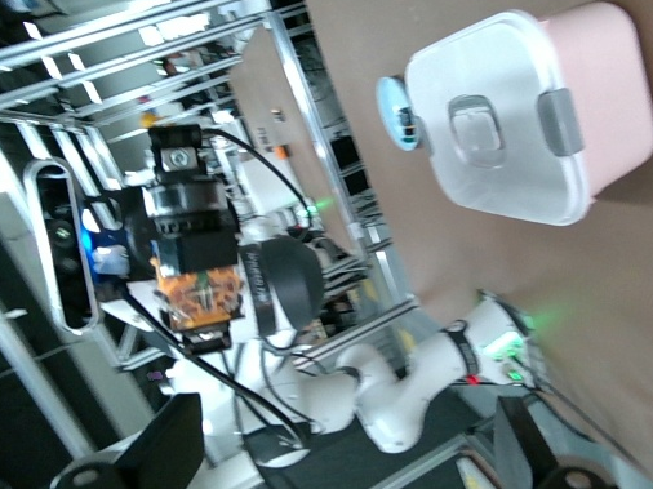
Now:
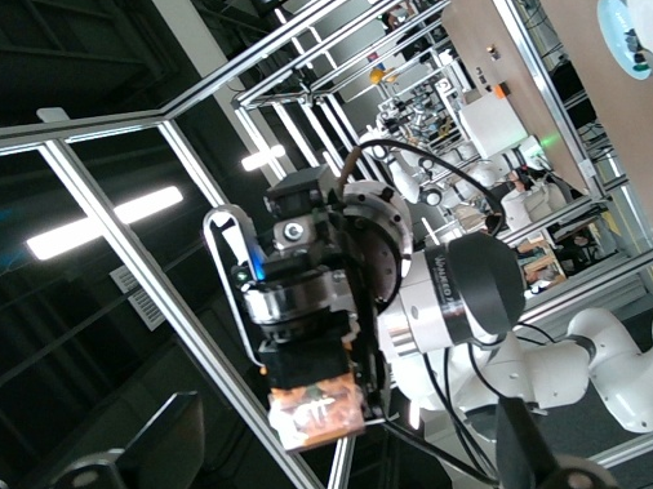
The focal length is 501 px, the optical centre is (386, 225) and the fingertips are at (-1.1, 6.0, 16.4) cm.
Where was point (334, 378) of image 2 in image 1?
[223, 269]
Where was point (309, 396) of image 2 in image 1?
[198, 284]
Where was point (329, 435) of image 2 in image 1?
[212, 319]
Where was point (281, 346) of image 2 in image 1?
[175, 236]
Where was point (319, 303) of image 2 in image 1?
[212, 205]
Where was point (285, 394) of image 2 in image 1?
[179, 278]
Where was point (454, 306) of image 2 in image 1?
[265, 297]
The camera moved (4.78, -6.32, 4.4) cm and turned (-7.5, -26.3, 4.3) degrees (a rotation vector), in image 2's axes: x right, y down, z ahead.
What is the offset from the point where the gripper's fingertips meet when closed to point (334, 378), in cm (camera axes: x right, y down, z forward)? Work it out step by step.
Same point in image 1: (223, 269)
Lens distortion: small
With the camera's turn undone = (223, 269) rotated by (7.5, 26.3, -4.3) degrees = (460, 205)
Parallax in y = 205 - 378 = -173 px
Pixels from centre = 205 - 225 = -20 px
Depth = (focal length × move down - pixels from centre × move ahead) / parallax = (501 × (-6.32) - (-20) × 4.4) / (-173) = (-3166.32 - (-88)) / (-173) = -3078.32 / (-173) = 17.8 cm
Right of the camera = (x - centre x) × depth / focal length = (334 - 386) × 17.8 / 501 = -1.8 cm
Down from the camera = (y - centre y) × depth / focal length = (378 - 225) × 17.8 / 501 = 5.4 cm
Offset = (right, down, depth) - fingertips = (-1.8, 5.4, 17.8) - (-1.1, 6.0, 16.4) = (-0.7, -0.6, 1.4) cm
Between the fingers? maybe
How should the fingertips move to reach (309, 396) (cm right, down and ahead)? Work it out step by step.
Same point in image 1: (198, 284)
Lens distortion: small
With the camera's turn undone = (198, 284) rotated by (7.5, 26.3, -4.3) degrees = (439, 220)
Parallax in y = 220 - 396 = -176 px
Pixels from centre = 220 - 225 = -5 px
Depth = (focal length × move down - pixels from centre × move ahead) / parallax = (501 × (-6.32) - (-5) × 4.4) / (-176) = (-3166.32 - (-22)) / (-176) = -3144.32 / (-176) = 17.9 cm
Right of the camera = (x - centre x) × depth / focal length = (309 - 386) × 17.9 / 501 = -2.8 cm
Down from the camera = (y - centre y) × depth / focal length = (396 - 225) × 17.9 / 501 = 6.1 cm
Offset = (right, down, depth) - fingertips = (-2.8, 6.1, 17.9) - (-1.1, 6.0, 16.4) = (-1.7, 0.1, 1.5) cm
Between the fingers? no
